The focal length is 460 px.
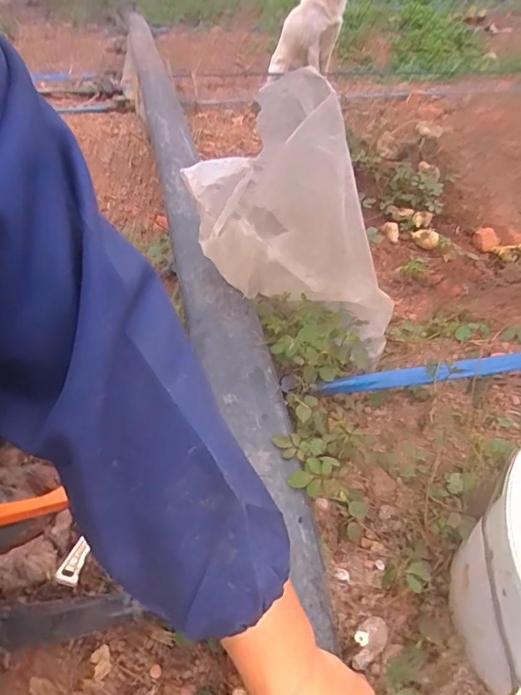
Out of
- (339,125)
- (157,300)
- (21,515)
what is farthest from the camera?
(21,515)

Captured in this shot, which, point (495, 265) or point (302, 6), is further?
point (302, 6)

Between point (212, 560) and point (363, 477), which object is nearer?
point (212, 560)

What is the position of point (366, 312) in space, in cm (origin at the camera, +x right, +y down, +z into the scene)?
(16.0, -5.3, 69.6)

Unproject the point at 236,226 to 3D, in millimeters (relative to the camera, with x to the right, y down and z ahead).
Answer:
(-32, -160, 614)

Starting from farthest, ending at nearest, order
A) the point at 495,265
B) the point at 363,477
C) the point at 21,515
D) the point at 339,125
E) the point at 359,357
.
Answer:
the point at 495,265 > the point at 359,357 > the point at 363,477 > the point at 21,515 > the point at 339,125

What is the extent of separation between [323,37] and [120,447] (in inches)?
71.61

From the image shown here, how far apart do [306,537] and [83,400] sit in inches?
11.30

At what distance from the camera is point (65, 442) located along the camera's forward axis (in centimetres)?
24.0

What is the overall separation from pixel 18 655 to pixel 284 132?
2.032ft

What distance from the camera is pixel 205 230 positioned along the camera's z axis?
2.111ft

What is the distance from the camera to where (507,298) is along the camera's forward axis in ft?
3.166

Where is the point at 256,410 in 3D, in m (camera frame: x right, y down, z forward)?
(-0.005, 0.071, 0.522)

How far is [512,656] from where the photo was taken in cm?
37.8

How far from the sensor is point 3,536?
49.9cm

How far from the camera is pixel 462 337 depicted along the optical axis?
770 mm

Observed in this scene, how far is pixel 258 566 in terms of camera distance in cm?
26.2

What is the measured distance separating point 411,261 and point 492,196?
0.312m

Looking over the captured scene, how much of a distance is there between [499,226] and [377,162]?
14.16 inches

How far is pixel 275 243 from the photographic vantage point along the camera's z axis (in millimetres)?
609

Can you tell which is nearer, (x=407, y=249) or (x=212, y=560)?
(x=212, y=560)

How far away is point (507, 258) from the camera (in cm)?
106.1

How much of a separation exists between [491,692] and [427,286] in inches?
30.06
